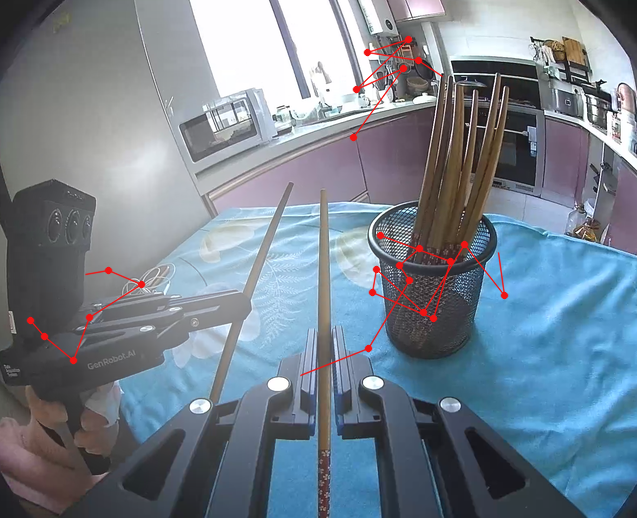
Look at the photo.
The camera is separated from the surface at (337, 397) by 7.3cm.
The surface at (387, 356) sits 18.8cm from the camera.
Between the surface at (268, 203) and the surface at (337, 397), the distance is 81.2cm.
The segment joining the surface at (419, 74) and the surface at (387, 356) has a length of 278.0cm.
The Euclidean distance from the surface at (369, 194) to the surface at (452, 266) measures 116.6cm.
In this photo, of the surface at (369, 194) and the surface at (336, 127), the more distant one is the surface at (369, 194).
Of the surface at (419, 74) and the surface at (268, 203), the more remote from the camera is the surface at (419, 74).
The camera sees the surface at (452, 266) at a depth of 11.8cm.
